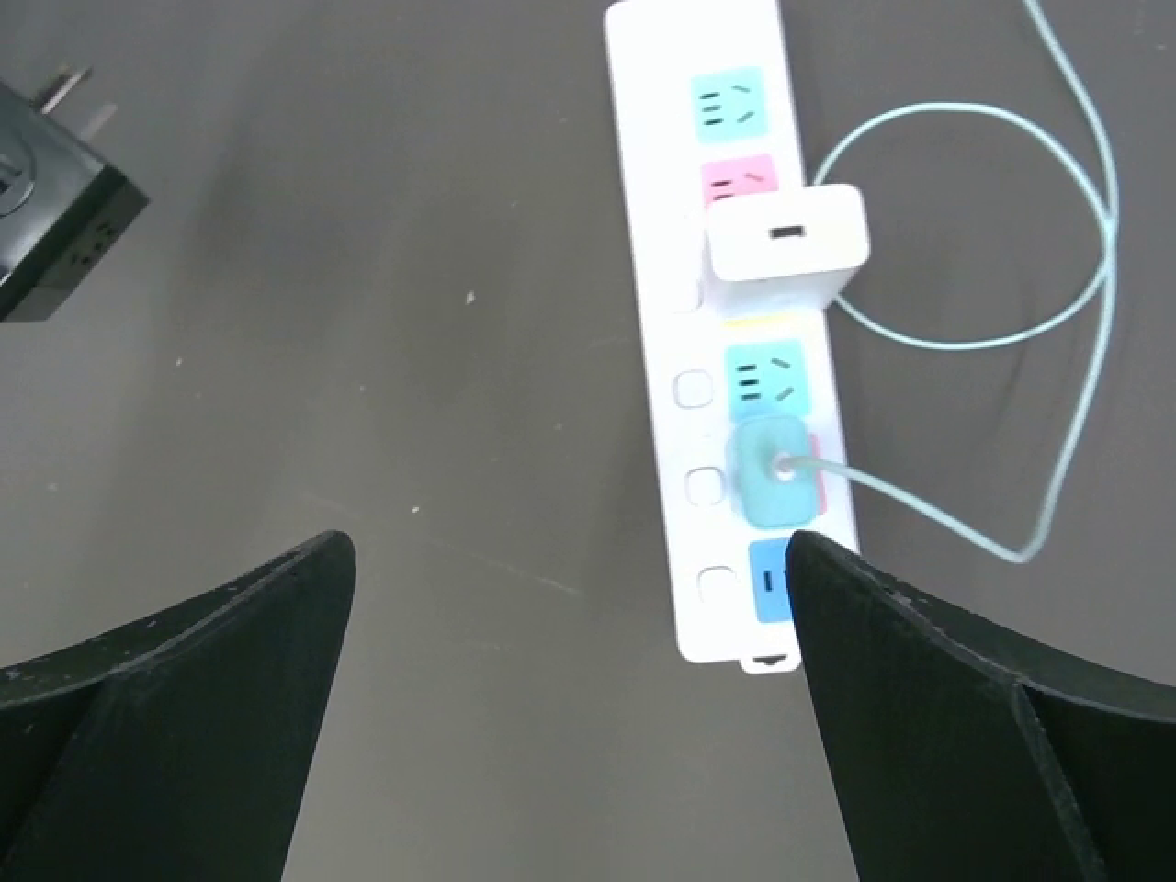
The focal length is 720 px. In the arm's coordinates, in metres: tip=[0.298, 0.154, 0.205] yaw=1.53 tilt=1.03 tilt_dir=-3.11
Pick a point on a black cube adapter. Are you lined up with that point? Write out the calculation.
Black cube adapter: pixel (67, 203)
Spot straight below the gripper: (621, 552)
Offset right in the picture ≈ -0.153 m
Offset up in the picture ≈ 0.099 m
Picture right, in the arm's axes = (cos(yaw), sin(yaw)) = (cos(1.53), sin(1.53)) = (0.041, 0.999)
Picture up, in the arm's axes = (-sin(yaw), cos(yaw)) = (-0.999, 0.041)
Move = offset right × picture right + offset up × picture up = -0.153 × (0.041, 0.999) + 0.099 × (-0.999, 0.041) = (-0.105, -0.149) m
Target = tip + move = (0.298, 0.154) + (-0.105, -0.149) = (0.193, 0.005) m
Distance to move = √((-0.105)² + (-0.149)²) = 0.182 m
Lined up (within 0.02 m)? 0.182 ≥ 0.02, so no
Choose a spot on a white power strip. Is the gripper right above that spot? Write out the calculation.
White power strip: pixel (737, 372)
Spot straight below the gripper: (621, 552)
Offset right in the picture ≈ 0.052 m
Offset up in the picture ≈ 0.076 m
Picture right, in the arm's axes = (cos(yaw), sin(yaw)) = (cos(1.53), sin(1.53)) = (0.041, 0.999)
Picture up, in the arm's axes = (-sin(yaw), cos(yaw)) = (-0.999, 0.041)
Move = offset right × picture right + offset up × picture up = 0.052 × (0.041, 0.999) + 0.076 × (-0.999, 0.041) = (-0.074, 0.055) m
Target = tip + move = (0.298, 0.154) + (-0.074, 0.055) = (0.224, 0.209) m
Distance to move = √((-0.074)² + 0.055²) = 0.092 m
Lined up (within 0.02 m)? 0.092 ≥ 0.02, so no
